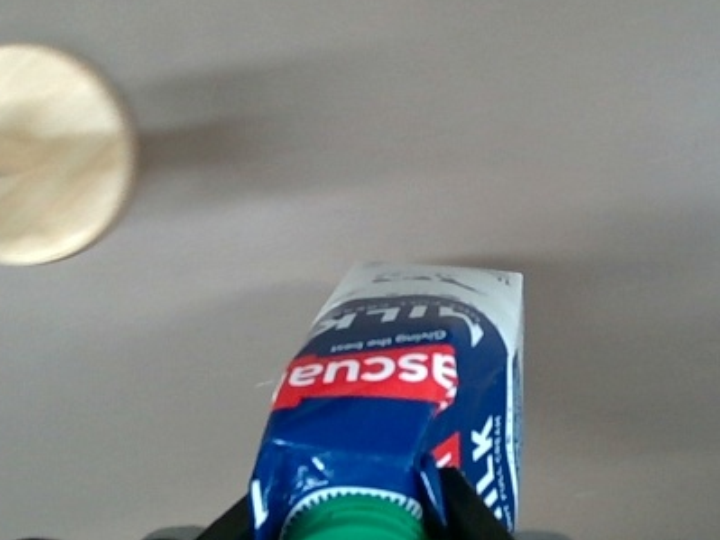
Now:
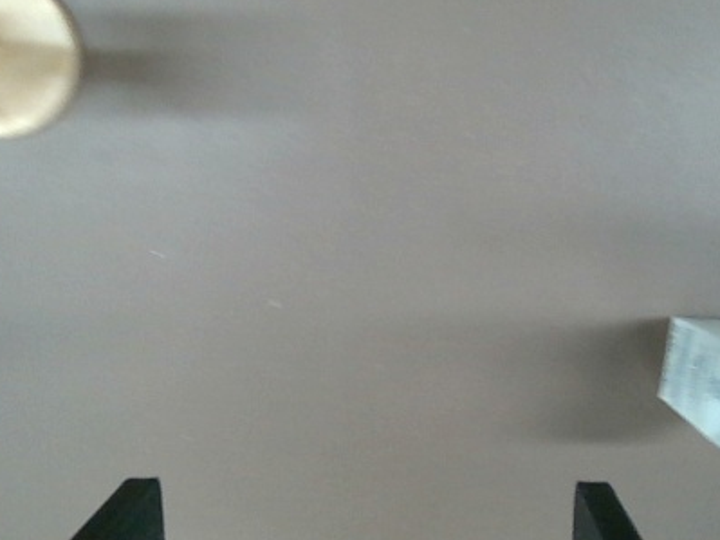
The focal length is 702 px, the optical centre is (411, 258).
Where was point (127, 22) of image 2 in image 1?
[187, 90]
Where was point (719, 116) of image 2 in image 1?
out of view
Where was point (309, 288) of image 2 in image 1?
hidden
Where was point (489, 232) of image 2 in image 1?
[703, 289]
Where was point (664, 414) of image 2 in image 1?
out of view
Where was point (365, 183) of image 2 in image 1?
[524, 249]
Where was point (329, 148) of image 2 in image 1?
[469, 210]
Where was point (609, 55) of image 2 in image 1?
out of view
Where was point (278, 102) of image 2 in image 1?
[394, 159]
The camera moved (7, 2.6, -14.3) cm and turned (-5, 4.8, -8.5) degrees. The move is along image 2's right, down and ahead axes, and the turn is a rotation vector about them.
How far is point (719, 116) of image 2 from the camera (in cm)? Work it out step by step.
Same point in image 1: out of view, so can't triangulate
Depth by eye ≈ 55.4 cm
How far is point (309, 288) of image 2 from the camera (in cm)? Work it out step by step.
Same point in image 1: hidden, so can't triangulate
Depth by eye ≈ 55.9 cm
